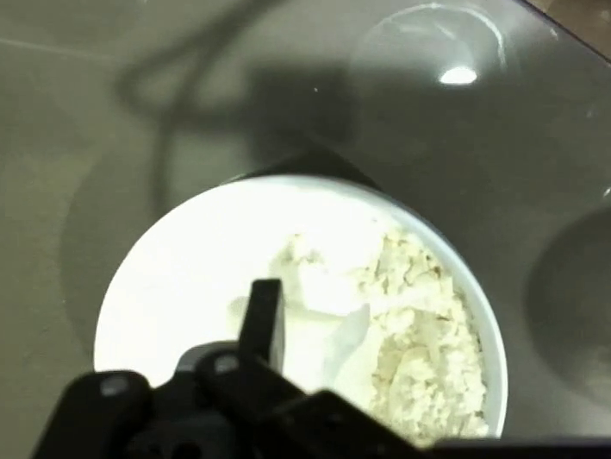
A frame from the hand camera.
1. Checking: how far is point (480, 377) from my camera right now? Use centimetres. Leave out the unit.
23.8
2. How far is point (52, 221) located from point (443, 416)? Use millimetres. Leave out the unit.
218
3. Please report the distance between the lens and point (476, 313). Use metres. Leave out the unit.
0.236
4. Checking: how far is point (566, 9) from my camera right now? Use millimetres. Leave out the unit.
1140
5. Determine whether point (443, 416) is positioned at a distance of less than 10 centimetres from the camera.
No
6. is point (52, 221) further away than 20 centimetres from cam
Yes
